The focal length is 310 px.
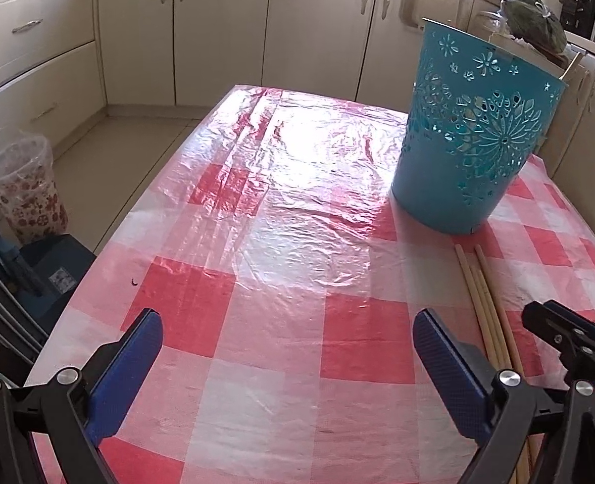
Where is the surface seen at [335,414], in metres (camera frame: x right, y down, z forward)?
(0.019, 0.084, 0.136)

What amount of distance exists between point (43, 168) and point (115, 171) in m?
0.390

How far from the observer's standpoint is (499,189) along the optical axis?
0.681 feet

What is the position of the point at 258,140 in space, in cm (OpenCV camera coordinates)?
(-4.0, -10.4, 30.5)

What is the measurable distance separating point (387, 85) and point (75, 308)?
3.942 feet

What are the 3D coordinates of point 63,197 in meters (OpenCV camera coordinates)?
(-0.779, -0.138, 0.820)

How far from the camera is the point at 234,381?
0.461 feet

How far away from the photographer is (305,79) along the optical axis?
1066 millimetres

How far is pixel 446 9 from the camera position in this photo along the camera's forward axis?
707mm

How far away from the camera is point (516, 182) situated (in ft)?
1.107

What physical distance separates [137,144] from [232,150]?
39.78 inches

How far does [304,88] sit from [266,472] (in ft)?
3.949

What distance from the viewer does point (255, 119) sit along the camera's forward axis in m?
0.335

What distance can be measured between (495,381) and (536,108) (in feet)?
0.601

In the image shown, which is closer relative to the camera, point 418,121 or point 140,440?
point 140,440

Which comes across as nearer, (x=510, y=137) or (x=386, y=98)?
(x=510, y=137)

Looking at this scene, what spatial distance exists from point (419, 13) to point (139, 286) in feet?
3.520

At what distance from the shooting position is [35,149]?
0.564 m

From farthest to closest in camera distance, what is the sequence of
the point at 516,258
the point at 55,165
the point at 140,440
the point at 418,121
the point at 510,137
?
1. the point at 55,165
2. the point at 516,258
3. the point at 418,121
4. the point at 510,137
5. the point at 140,440

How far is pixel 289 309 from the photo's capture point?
177 millimetres

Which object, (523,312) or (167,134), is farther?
(167,134)

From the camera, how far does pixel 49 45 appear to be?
65.9 cm

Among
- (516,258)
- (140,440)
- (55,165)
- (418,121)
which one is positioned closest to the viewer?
(140,440)
